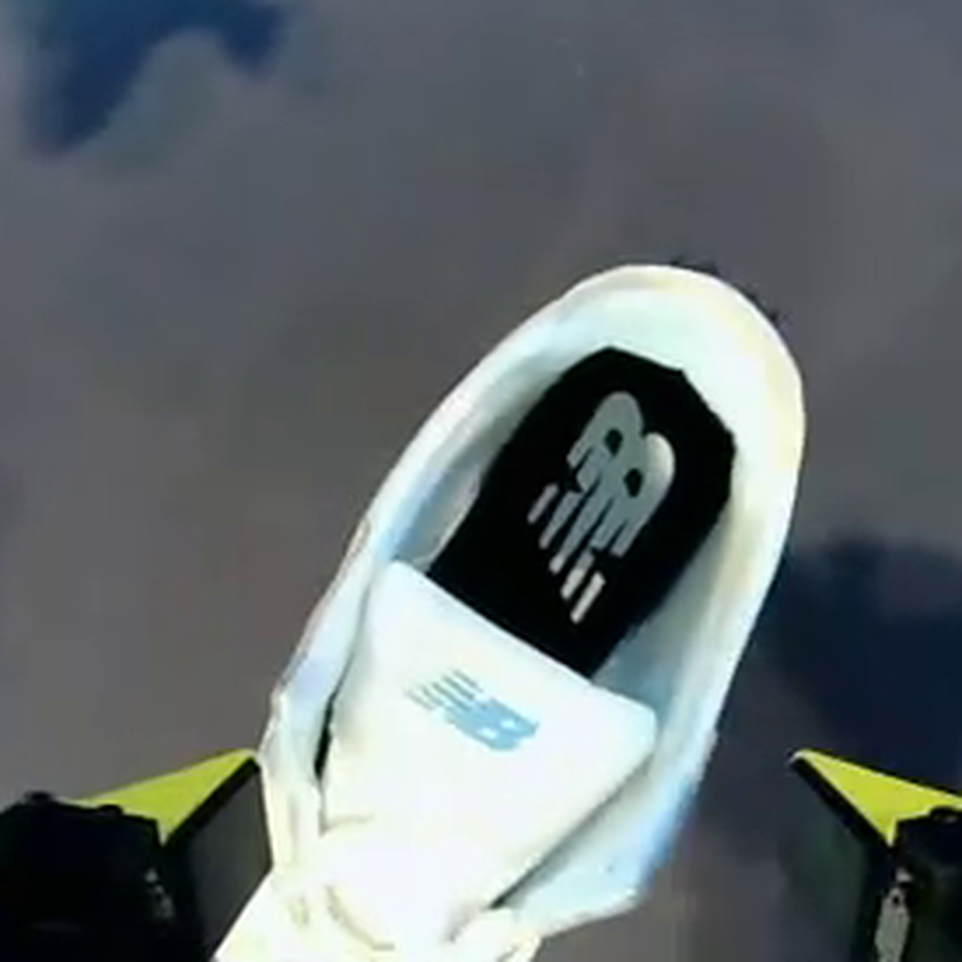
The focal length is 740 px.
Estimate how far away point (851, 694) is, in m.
0.234
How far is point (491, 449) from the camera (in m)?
0.179
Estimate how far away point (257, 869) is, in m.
0.095
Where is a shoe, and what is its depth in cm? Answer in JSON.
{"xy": [501, 694], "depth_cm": 14.4}
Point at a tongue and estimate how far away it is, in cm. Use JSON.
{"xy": [470, 757], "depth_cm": 14.6}
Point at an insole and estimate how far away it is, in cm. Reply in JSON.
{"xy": [599, 494], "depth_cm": 20.2}
